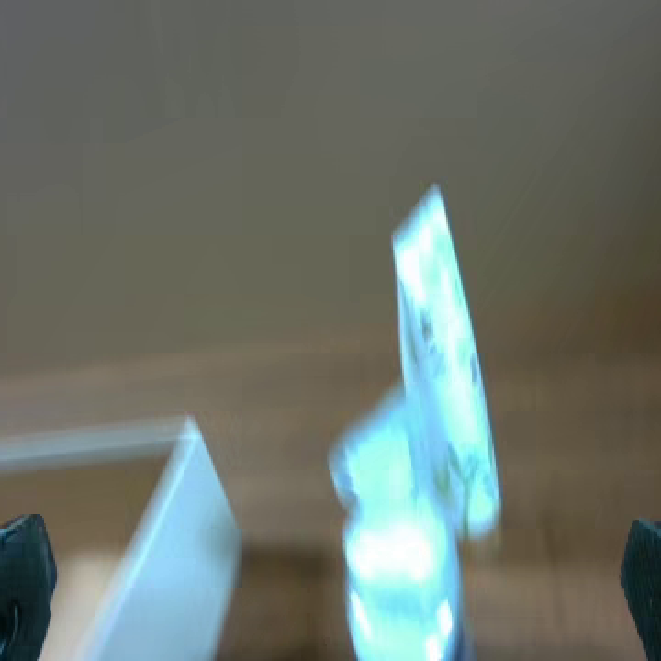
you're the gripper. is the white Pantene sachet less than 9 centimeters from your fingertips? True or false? False
